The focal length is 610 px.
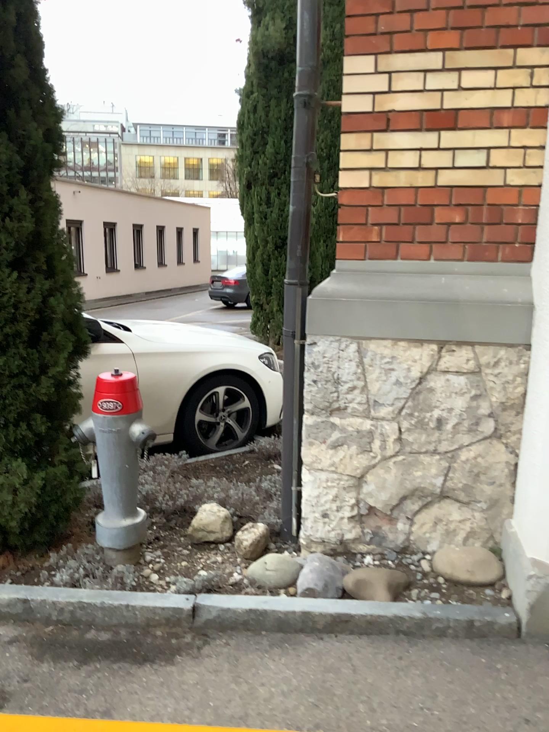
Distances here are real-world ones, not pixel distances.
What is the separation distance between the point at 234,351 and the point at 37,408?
2.07 metres

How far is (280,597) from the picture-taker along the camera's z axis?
227cm

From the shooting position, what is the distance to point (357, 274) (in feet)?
8.13

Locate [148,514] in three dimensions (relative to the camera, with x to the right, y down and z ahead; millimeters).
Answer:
(-679, 854, 3309)

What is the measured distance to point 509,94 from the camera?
227 centimetres

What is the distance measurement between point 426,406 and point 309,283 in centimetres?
69

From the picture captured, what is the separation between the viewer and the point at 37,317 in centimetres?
266

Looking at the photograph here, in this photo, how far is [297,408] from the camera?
9.22ft

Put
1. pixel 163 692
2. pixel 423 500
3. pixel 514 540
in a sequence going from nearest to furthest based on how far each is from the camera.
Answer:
pixel 163 692, pixel 514 540, pixel 423 500

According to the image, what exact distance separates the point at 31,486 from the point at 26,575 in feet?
1.26

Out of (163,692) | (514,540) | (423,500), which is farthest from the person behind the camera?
(423,500)

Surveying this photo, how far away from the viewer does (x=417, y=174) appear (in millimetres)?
2395

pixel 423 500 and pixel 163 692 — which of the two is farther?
pixel 423 500

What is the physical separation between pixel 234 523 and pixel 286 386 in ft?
2.79

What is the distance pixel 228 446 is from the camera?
4.65 meters

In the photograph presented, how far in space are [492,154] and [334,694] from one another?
6.53ft

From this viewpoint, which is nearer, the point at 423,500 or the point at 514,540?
the point at 514,540

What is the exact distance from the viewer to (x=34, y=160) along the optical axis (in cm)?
253

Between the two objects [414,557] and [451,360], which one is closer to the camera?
[451,360]

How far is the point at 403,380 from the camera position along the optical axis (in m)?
2.45

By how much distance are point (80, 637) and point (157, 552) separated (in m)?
0.67

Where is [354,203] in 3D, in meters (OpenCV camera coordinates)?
(0.33, -0.63, 2.45)

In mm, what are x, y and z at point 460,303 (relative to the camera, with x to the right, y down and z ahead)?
(730, -214, 2369)
